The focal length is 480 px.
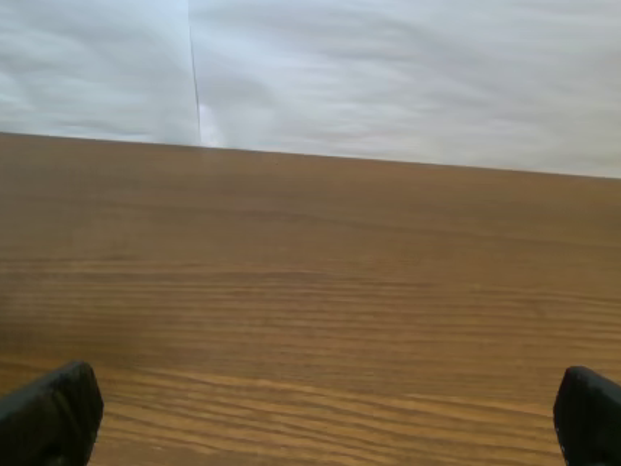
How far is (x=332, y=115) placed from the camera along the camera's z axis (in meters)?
0.609

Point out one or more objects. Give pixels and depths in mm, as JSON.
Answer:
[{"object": "white wall", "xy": [443, 67], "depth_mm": 560}]

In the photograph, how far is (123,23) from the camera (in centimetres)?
58.3

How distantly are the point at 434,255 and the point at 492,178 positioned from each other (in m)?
0.208

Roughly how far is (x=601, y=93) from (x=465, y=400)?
17.50 inches

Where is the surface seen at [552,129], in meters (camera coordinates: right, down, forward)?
(0.302, -0.129, 0.583)

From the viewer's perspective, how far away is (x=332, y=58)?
1.875 ft

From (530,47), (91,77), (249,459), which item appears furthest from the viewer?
(91,77)

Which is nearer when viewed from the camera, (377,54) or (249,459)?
(249,459)

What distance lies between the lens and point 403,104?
0.590m

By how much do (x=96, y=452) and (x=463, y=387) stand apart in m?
0.229

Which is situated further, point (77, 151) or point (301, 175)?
point (77, 151)

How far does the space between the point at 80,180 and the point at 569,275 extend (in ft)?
1.752

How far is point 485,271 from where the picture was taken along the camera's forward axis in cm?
42.6

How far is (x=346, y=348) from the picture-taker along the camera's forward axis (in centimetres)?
34.1

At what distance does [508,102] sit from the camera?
22.49 inches

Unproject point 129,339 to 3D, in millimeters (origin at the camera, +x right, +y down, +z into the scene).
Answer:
(-131, 77, 345)

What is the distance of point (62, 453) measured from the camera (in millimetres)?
87
